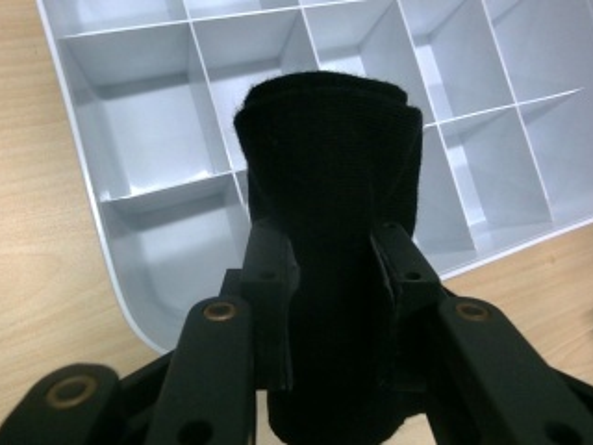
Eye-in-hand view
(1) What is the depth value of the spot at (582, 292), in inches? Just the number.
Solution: 12.9
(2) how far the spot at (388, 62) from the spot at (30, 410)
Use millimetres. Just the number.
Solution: 263
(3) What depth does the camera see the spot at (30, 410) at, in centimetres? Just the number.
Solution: 5.0
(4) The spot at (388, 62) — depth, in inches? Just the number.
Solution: 10.3
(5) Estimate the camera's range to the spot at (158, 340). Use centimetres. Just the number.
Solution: 16.4
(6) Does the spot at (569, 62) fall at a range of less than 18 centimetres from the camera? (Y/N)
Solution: N
